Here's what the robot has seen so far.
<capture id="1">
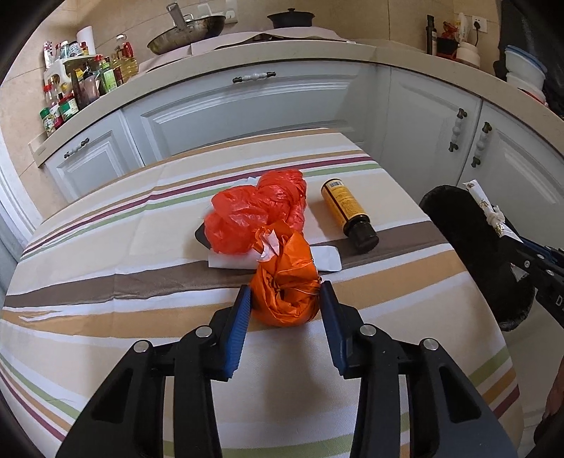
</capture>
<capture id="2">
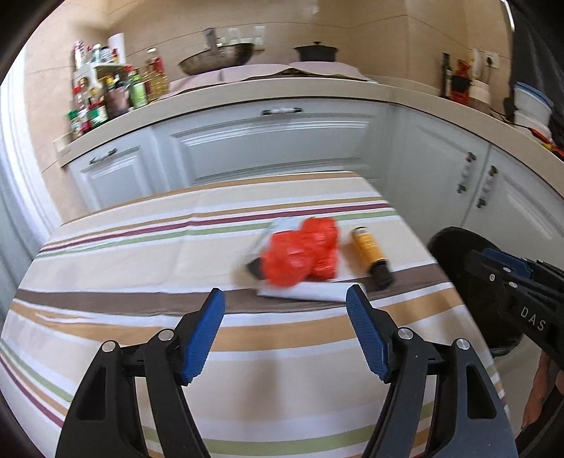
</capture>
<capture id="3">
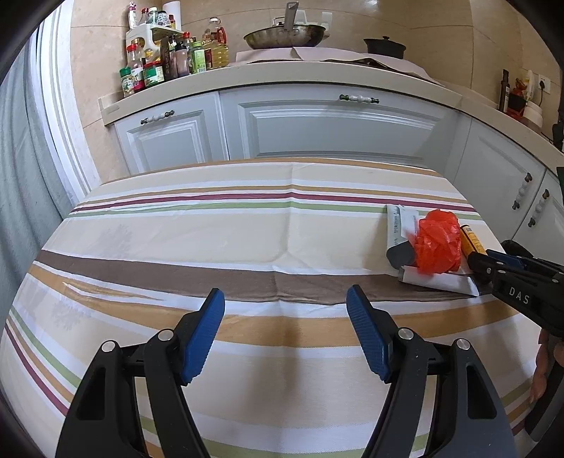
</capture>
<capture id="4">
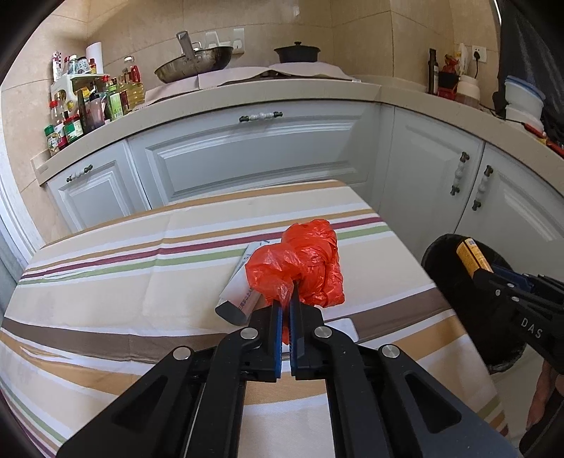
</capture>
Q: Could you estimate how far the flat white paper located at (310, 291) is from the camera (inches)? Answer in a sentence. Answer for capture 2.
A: The distance from the camera to the flat white paper located at (310, 291) is 7.2 inches.
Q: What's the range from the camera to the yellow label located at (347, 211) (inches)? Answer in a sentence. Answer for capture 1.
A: The yellow label located at (347, 211) lies at roughly 6.3 inches from the camera.
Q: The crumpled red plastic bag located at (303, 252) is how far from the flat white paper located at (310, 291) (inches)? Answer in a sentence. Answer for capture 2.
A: The estimated distance from the crumpled red plastic bag located at (303, 252) to the flat white paper located at (310, 291) is 1.6 inches.
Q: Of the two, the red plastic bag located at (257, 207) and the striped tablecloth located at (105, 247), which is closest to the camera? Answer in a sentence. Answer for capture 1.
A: Comparing the red plastic bag located at (257, 207) with the striped tablecloth located at (105, 247), the nearer to the camera is the red plastic bag.
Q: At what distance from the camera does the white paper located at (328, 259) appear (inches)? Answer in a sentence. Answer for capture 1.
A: The camera sees the white paper located at (328, 259) at a depth of 6.1 inches.
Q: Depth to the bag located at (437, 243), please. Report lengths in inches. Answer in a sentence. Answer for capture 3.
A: The distance between the lens and the bag located at (437, 243) is 5.3 inches.
